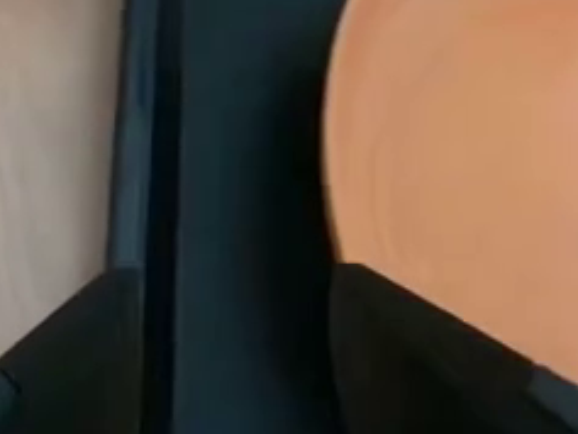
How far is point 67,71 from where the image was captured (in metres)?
0.214

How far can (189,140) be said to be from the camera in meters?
0.223

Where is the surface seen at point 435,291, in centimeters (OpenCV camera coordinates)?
(4.0, 2.1, 23.6)

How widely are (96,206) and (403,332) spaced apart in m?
0.136

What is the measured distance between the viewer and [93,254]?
7.95 inches

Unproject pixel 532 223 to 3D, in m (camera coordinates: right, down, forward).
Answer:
(0.073, 0.001, 0.259)

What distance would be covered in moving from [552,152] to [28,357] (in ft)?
0.747

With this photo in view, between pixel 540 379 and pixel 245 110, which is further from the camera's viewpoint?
pixel 245 110

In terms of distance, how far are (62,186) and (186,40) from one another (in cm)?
6.0

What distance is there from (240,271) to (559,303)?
0.099 metres

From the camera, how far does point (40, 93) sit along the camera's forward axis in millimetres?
209

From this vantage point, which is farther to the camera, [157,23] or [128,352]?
[157,23]

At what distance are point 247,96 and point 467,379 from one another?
169mm

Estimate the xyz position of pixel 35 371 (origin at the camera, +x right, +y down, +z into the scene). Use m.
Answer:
(-0.023, 0.014, 0.071)

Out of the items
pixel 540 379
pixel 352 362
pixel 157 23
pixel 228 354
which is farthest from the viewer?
pixel 157 23

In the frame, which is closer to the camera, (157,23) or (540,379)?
(540,379)

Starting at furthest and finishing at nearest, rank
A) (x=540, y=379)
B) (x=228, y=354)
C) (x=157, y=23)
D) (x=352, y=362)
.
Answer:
(x=157, y=23) → (x=228, y=354) → (x=352, y=362) → (x=540, y=379)

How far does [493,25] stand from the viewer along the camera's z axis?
0.905ft

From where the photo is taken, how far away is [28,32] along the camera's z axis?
21.2 cm

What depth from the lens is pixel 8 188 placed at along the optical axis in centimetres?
19.8

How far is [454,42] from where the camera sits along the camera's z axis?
26.6 cm

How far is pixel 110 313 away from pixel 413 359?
0.032m

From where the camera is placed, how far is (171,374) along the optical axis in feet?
0.661
